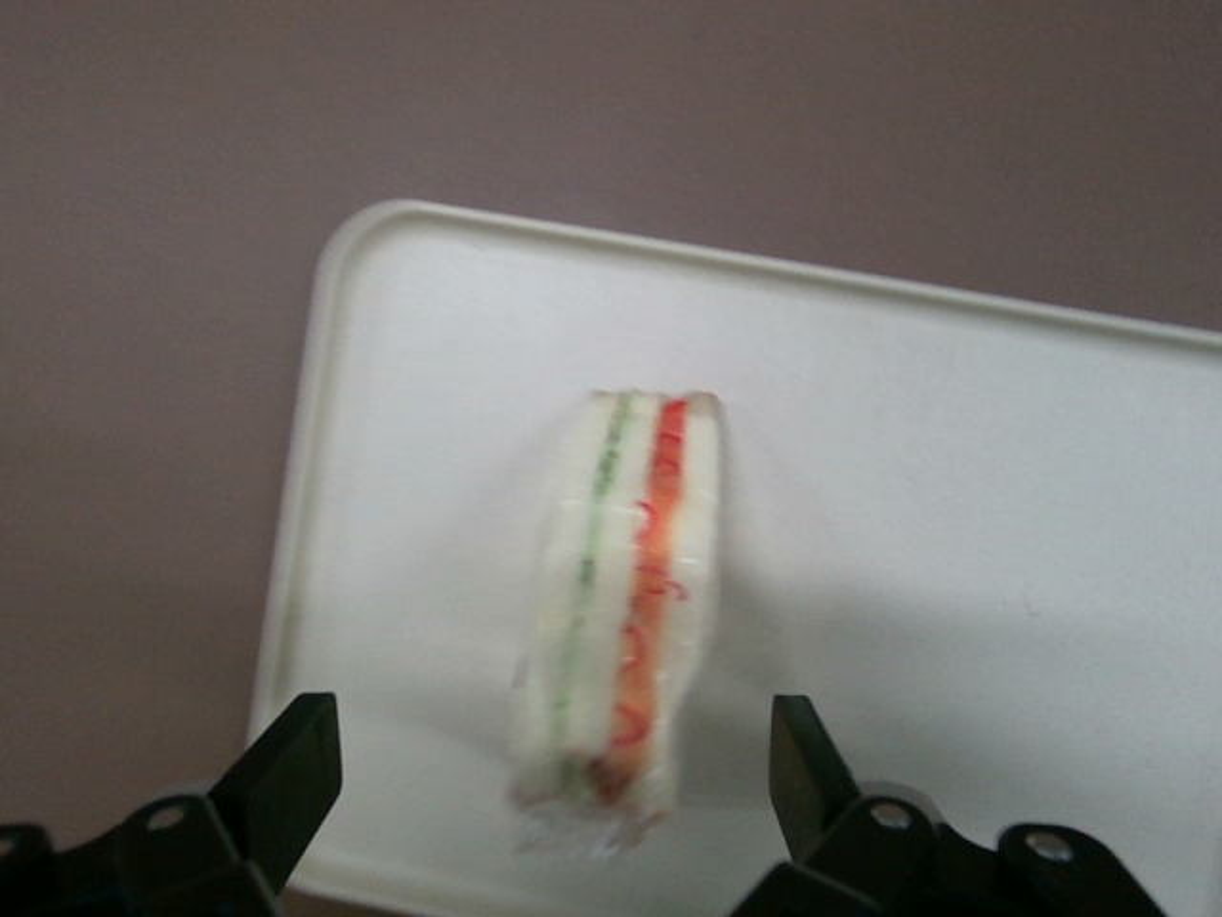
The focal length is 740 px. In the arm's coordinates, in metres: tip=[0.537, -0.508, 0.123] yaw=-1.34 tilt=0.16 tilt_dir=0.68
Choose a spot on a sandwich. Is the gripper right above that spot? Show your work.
Sandwich: pixel (621, 602)
Spot straight below the gripper: (583, 652)
Gap right in the picture ≈ 0.010 m
Gap up in the picture ≈ 0.012 m
Picture right, in the arm's axes = (cos(yaw), sin(yaw)) = (cos(-1.34), sin(-1.34)) = (0.229, -0.973)
Picture up, in the arm's axes = (-sin(yaw), cos(yaw)) = (0.973, 0.229)
Move = gap right · picture right + gap up · picture up = 0.010 · (0.229, -0.973) + 0.012 · (0.973, 0.229) = (0.014, -0.007) m
Goal = tip + move = (0.537, -0.508) + (0.014, -0.007) = (0.551, -0.515) m
Distance to move = √(0.014² + (-0.007)²) = 0.016 m
Lined up (within 0.02 m)? 0.016 < 0.02, so yes
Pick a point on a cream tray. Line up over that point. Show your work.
Cream tray: pixel (955, 518)
Spot straight below the gripper: (583, 652)
Gap right in the picture ≈ 0.130 m
Gap up in the picture ≈ 0.029 m
Picture right, in the arm's axes = (cos(yaw), sin(yaw)) = (cos(-1.34), sin(-1.34)) = (0.229, -0.973)
Picture up, in the arm's axes = (-sin(yaw), cos(yaw)) = (0.973, 0.229)
Move = gap right · picture right + gap up · picture up = 0.130 · (0.229, -0.973) + 0.029 · (0.973, 0.229) = (0.058, -0.120) m
Goal = tip + move = (0.537, -0.508) + (0.058, -0.120) = (0.595, -0.628) m
Distance to move = √(0.058² + (-0.120)²) = 0.133 m
Lined up to begin with (within 0.02 m)? 0.133 ≥ 0.02, so no
